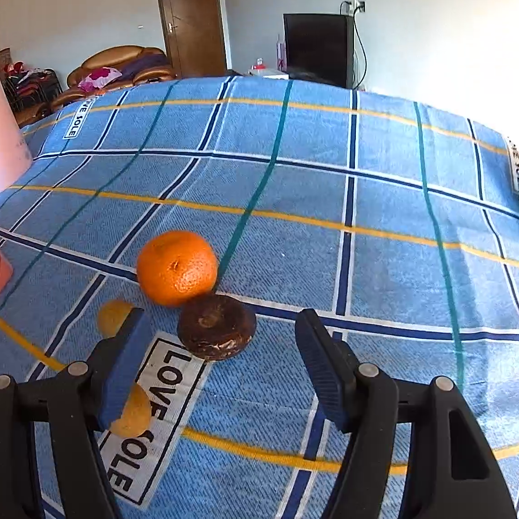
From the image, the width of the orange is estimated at 4.6 cm.
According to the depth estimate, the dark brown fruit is 12.5 cm from the camera.
